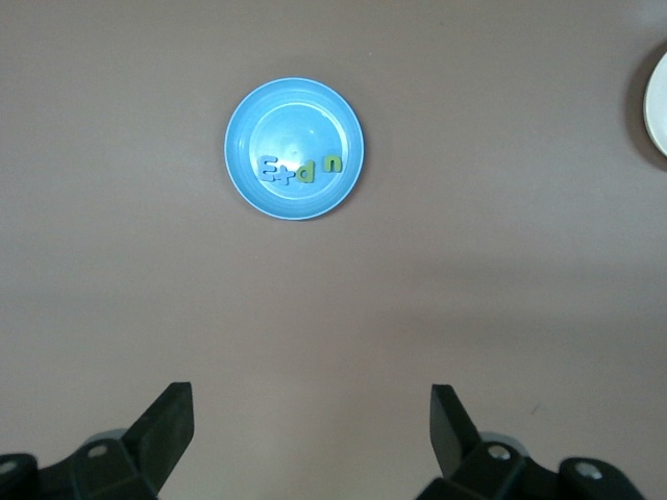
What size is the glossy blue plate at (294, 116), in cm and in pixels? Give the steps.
Real size ≈ 20.1 cm
Edge pixels: (294, 77), (294, 220)
Size in pixels = 220 - 77 = 143 px
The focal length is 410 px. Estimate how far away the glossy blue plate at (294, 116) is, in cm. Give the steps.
Depth = focal length · real size / size in pixels = 410 · 20.1 / 143 = 57.6 cm
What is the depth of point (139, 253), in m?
0.622
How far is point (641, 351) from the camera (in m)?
0.620
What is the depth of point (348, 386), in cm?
63.7
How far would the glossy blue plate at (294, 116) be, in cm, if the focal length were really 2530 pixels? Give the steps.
Depth = focal length · real size / size in pixels = 2530 · 20.1 / 143 = 355.6 cm
